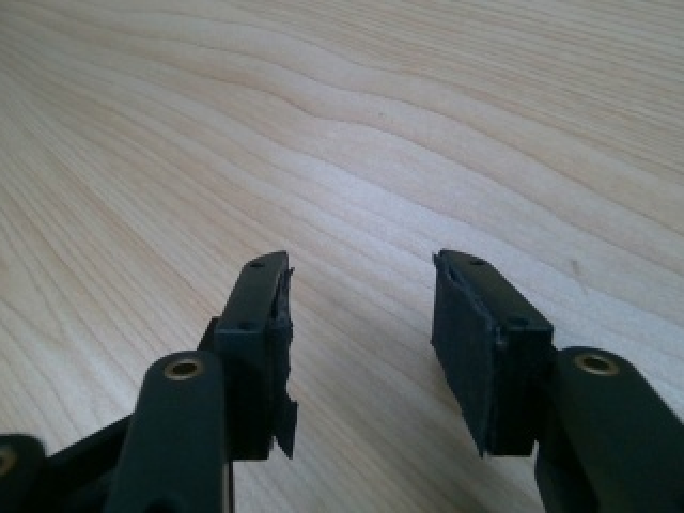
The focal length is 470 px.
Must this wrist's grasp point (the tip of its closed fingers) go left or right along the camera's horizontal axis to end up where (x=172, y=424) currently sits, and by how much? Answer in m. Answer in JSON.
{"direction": "left", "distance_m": 0.024}

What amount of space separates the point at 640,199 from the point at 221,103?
13.9 centimetres

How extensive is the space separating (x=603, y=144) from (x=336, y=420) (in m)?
0.107

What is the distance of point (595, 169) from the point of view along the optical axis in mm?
132

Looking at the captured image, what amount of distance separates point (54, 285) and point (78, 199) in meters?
0.034

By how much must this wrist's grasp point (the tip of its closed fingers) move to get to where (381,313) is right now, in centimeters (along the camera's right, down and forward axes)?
(0.6, 0.8, 1.0)

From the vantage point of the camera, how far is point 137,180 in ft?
0.528

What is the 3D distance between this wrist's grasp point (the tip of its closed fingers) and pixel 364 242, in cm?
2.4

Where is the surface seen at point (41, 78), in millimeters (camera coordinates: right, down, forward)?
(-135, -80, 202)

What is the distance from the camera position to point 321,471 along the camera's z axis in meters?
0.107

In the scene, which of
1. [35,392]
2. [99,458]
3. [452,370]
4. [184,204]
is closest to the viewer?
[99,458]

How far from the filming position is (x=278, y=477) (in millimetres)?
108

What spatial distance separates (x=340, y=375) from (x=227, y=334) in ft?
0.182

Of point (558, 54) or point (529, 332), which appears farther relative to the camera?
point (558, 54)

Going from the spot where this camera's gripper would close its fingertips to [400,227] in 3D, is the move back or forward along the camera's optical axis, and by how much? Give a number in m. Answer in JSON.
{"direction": "forward", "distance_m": 0.021}

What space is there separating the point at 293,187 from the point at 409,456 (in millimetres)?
85

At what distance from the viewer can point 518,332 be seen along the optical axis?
0.070 meters

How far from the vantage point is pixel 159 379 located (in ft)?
0.202

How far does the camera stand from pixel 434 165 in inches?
5.59

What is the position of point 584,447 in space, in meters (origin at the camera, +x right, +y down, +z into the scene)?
(0.030, 0.024, 0.058)

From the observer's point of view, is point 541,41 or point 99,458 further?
point 541,41

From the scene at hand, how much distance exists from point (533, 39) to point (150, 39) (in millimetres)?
156

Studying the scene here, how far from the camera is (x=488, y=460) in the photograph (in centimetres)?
10.2

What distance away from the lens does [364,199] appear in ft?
0.461

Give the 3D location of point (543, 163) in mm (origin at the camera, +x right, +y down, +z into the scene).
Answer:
(58, -27, 136)

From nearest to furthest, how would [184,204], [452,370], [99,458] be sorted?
1. [99,458]
2. [452,370]
3. [184,204]

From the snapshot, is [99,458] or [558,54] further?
[558,54]
